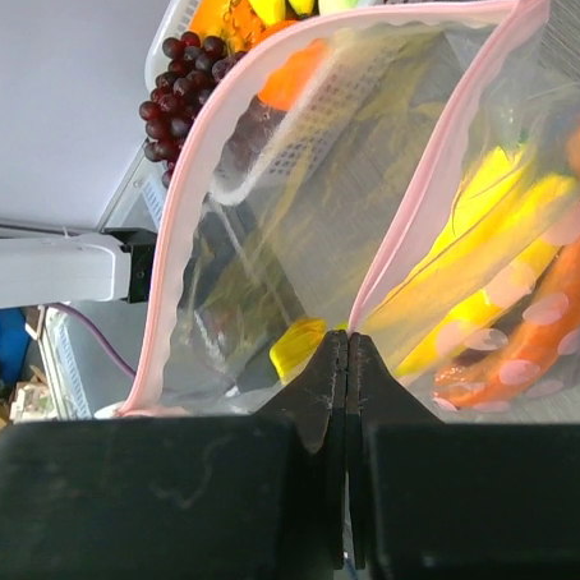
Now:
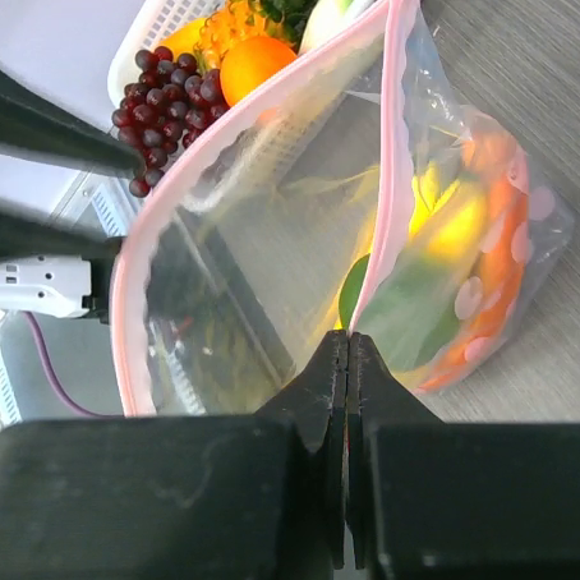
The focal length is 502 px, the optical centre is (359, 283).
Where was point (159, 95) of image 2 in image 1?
[184, 84]
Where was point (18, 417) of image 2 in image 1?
[84, 399]
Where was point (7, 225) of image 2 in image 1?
moved
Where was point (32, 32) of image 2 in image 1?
[72, 26]
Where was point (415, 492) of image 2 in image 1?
on the gripper
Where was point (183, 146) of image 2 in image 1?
hidden
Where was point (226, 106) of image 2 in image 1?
hidden
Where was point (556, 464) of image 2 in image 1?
on the gripper
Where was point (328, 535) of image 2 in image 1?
on the gripper
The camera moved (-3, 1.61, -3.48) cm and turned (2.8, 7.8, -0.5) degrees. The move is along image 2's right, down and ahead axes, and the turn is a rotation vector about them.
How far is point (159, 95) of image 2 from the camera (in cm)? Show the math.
Match in image 1: (184, 84)
Lens distortion: small
With the camera's turn undone = (184, 84) rotated by (-2.8, -7.8, 0.5) degrees = (109, 99)
Parallax in x = 109 - 159 = -50 px
Pixels from centre = 109 - 359 = -250 px
Depth = (focal length · move right - pixels from centre · move ahead) / parallax = (502 · (-3) - (-250) · (-3.48)) / (-50) = (-1506 - 870) / (-50) = -2376 / (-50) = 47.5 cm
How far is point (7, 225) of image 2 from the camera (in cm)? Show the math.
Match in image 1: it moved, so can't triangulate
Depth ≈ 16.0 cm
